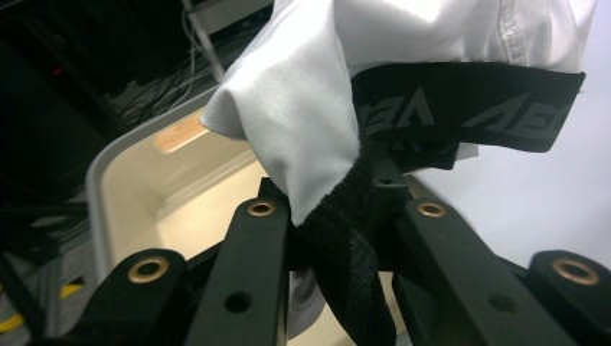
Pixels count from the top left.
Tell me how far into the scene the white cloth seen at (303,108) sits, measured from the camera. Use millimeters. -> It's roughly 77 millimeters from the lens.
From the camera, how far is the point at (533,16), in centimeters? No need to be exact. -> The depth is 11 centimeters.
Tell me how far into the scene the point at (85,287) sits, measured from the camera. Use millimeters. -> 1098 millimeters or so.
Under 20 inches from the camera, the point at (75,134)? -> No.
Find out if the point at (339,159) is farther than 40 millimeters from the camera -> Yes.
